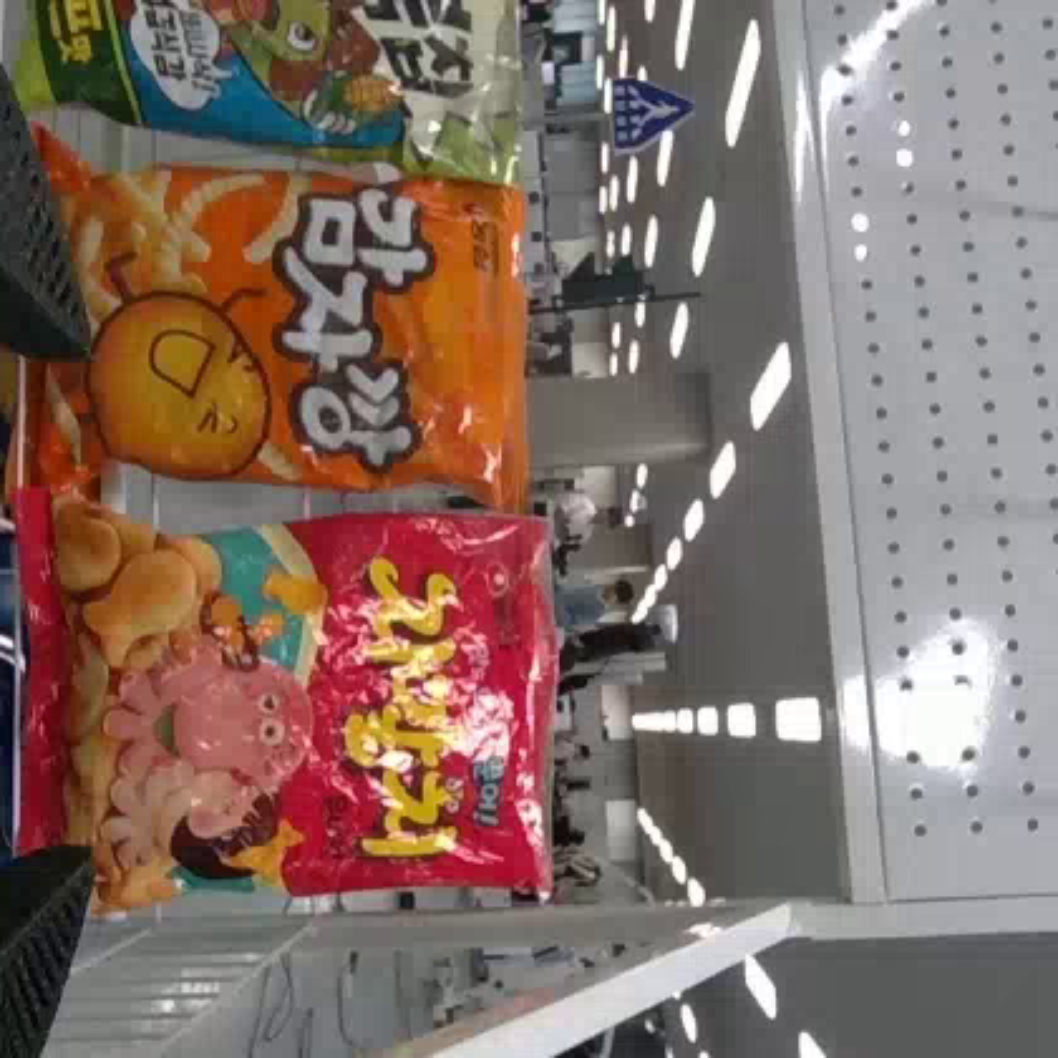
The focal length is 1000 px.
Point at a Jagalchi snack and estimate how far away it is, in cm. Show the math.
Pixel: (303, 706)
Edges: (28, 699), (552, 699)
Size in the image = 552 - 28 = 524 px
Actual size ≈ 23.1 cm
Distance = focal length * actual size / size in the image = 1000 * 23.1 / 524 = 44.1 cm
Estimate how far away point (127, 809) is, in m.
0.396
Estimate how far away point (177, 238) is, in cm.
43.3
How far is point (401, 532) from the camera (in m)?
0.454
